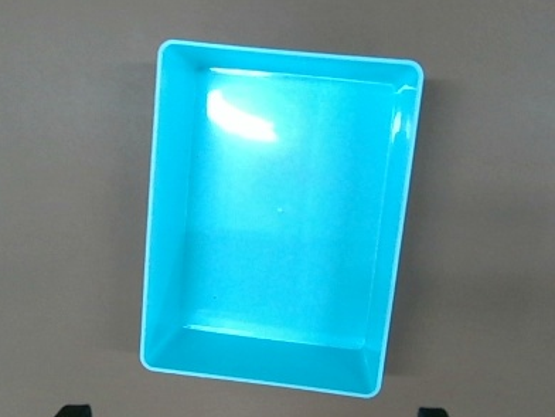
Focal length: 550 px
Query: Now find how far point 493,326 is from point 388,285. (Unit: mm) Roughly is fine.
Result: 166 mm
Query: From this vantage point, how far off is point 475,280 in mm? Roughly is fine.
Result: 611 mm
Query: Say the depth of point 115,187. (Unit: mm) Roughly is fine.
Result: 637 mm
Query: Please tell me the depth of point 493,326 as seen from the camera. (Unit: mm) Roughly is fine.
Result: 615 mm
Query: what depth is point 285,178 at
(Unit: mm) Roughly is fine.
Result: 617 mm
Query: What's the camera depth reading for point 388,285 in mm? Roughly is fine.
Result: 540 mm
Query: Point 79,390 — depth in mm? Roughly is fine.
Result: 672 mm
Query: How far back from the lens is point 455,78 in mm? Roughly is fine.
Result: 588 mm
